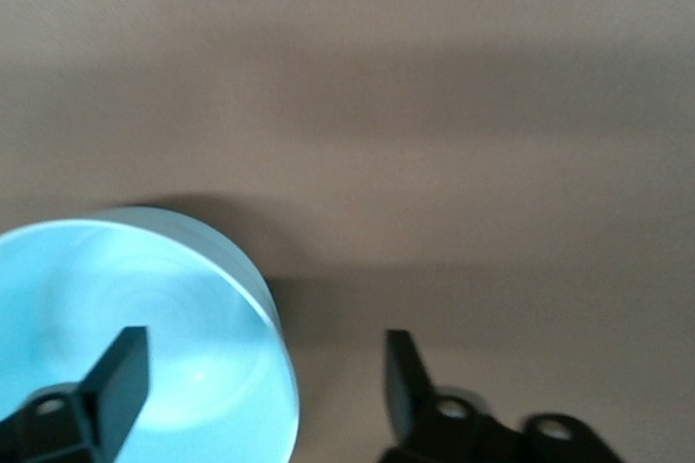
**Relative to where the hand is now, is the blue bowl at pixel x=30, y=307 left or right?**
Left!

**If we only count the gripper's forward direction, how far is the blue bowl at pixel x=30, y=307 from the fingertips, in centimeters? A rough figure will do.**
3 centimeters in the pointing direction.

